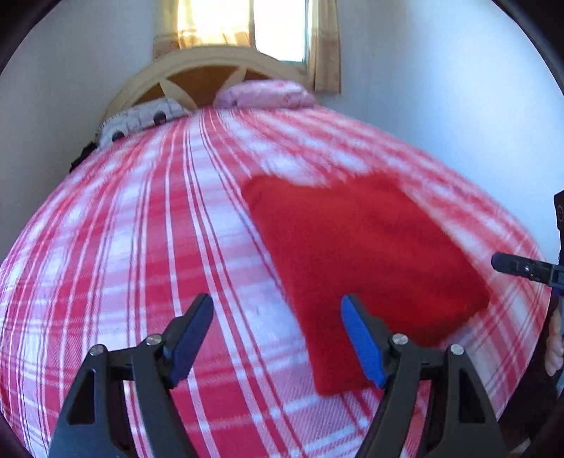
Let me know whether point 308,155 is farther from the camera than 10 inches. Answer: Yes
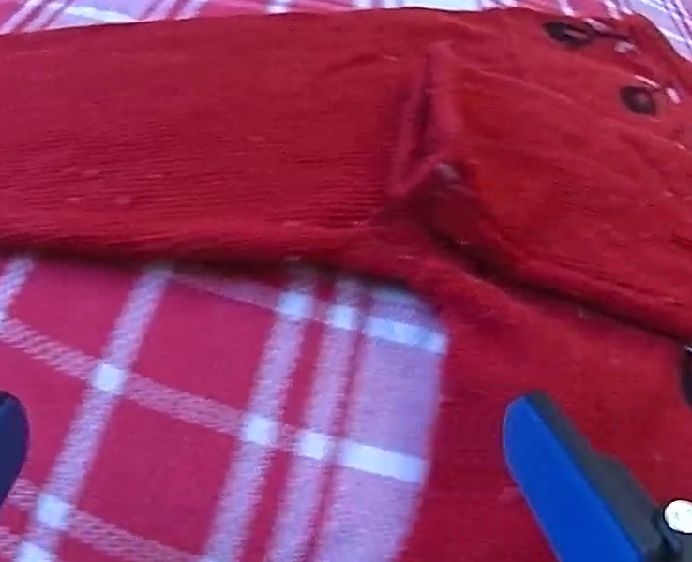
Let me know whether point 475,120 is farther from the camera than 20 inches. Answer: No
